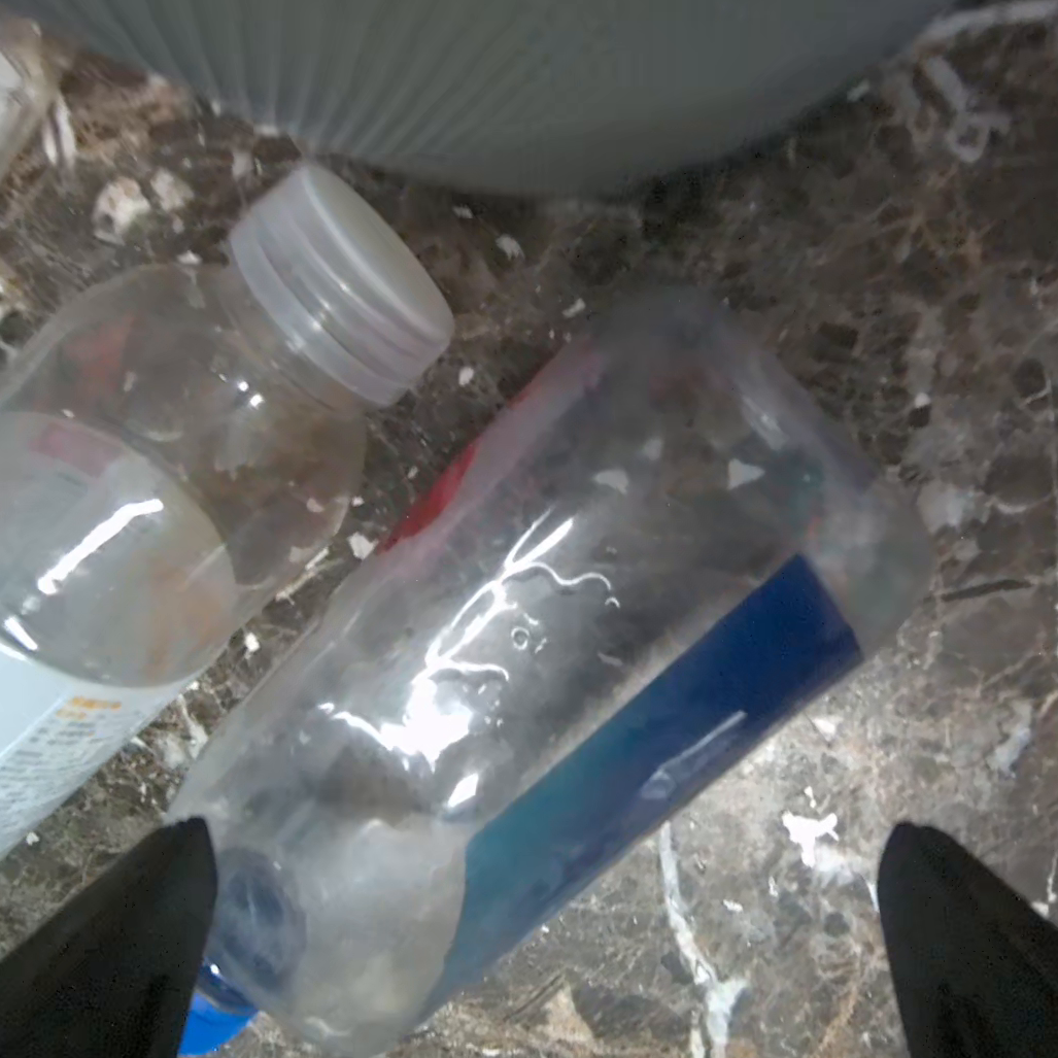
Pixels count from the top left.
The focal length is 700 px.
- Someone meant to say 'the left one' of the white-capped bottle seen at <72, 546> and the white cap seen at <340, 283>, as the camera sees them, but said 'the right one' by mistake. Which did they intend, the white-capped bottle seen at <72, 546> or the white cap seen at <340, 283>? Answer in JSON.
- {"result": "the white-capped bottle"}
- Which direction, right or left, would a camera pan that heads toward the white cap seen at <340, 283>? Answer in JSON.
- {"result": "left"}
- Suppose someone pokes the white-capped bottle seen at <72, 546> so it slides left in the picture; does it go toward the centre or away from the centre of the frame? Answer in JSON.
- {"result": "away from the centre"}
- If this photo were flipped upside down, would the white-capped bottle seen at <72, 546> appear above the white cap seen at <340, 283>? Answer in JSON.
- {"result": "yes"}
